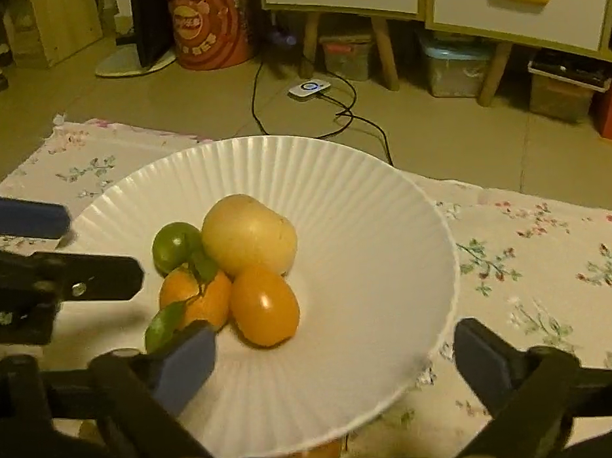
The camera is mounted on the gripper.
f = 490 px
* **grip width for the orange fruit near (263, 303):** 3 centimetres
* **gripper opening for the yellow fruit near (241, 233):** 5 centimetres
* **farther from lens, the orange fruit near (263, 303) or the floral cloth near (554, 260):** the floral cloth
